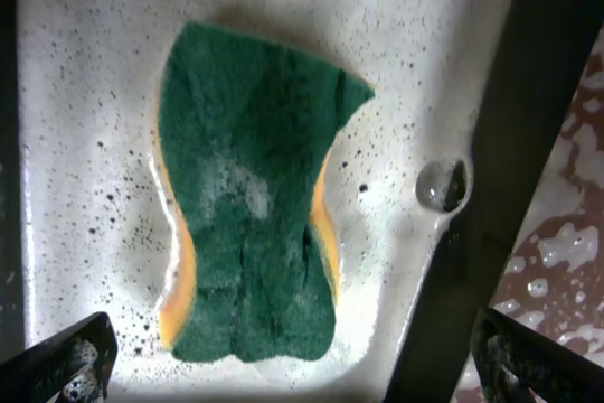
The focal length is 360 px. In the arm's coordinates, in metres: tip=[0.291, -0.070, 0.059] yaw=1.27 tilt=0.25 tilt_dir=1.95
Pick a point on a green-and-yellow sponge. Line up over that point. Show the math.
Green-and-yellow sponge: pixel (251, 202)
Going straight down, the gripper lands at: (274, 266)
Offset right in the image ~ -0.007 m
Offset up in the image ~ 0.024 m
Image right, in the arm's axes = (cos(yaw), sin(yaw)) = (cos(1.27), sin(1.27)) = (0.296, 0.955)
Image up, in the arm's axes = (-sin(yaw), cos(yaw)) = (-0.955, 0.296)
Move = offset right * image right + offset up * image up = -0.007 * (0.296, 0.955) + 0.024 * (-0.955, 0.296) = (-0.025, 0.000) m
New position = tip + move = (0.291, -0.070) + (-0.025, 0.000) = (0.266, -0.070) m
Distance to move = sqrt((-0.025)**2 + 0.000**2) = 0.025 m
Lined up to begin with (within 0.02 m)? 0.025 >= 0.02, so no
